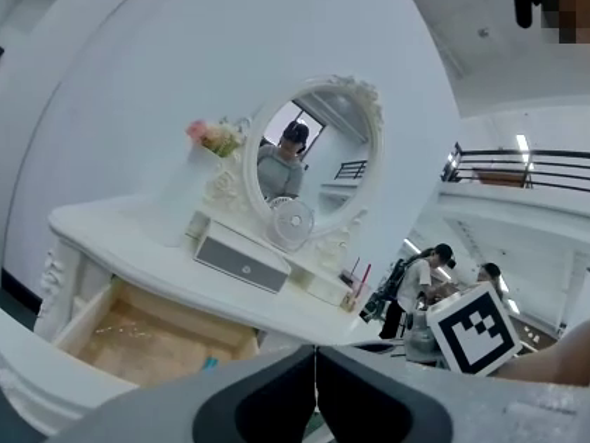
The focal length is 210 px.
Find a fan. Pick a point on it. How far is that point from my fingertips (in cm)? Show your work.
Where the fingertips would meet: pixel (330, 339), depth ≈ 11.0 cm
Fan: pixel (291, 225), depth ≈ 72.4 cm
Ahead = object depth - fingertip depth = 72.4 - 11.0 = 61.4 cm
Right of the fingertips ≈ -9.3 cm
Down from the fingertips ≈ -10.9 cm
Total distance = √(ahead² + right² + down²) = √(61.4² + (-9.3)² + (-10.9)²) = 63.0 cm
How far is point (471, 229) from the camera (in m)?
3.405
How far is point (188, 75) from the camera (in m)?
0.551
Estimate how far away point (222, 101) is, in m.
0.618
